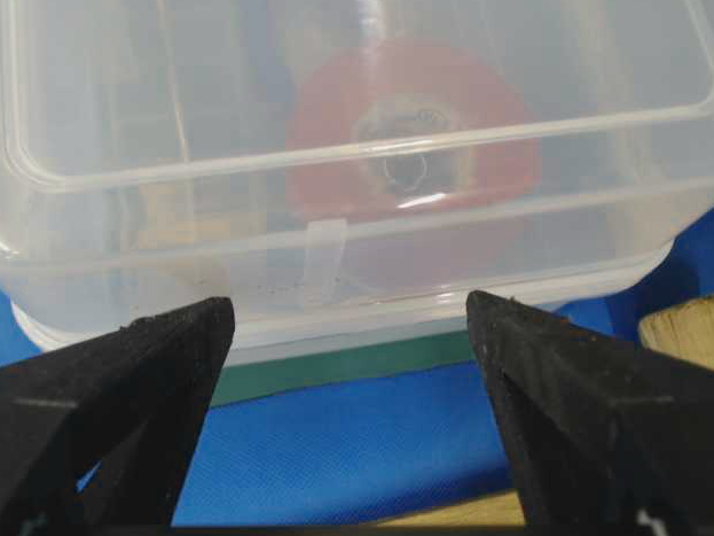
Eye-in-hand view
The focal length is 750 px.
Input: Find the depth of the surface at (x=143, y=503).
a: 12 cm
b: 7 cm
c: 31 cm
d: 19 cm
Output: a: 12 cm
Input: depth of the surface at (x=53, y=455)
a: 4 cm
b: 8 cm
c: 18 cm
Output: b: 8 cm
Input: Estimate depth: the surface at (x=398, y=351).
a: 15 cm
b: 31 cm
c: 63 cm
Output: b: 31 cm
Input: which one is more distant the surface at (x=174, y=364) or the surface at (x=463, y=515)
a: the surface at (x=463, y=515)
b: the surface at (x=174, y=364)
Output: a: the surface at (x=463, y=515)
Input: Distance of the surface at (x=546, y=269) from camera < 20 cm?
a: No
b: Yes
Output: a: No
Input: Camera-to-surface at (x=210, y=219) range?
a: 38 cm
b: 9 cm
c: 18 cm
Output: c: 18 cm
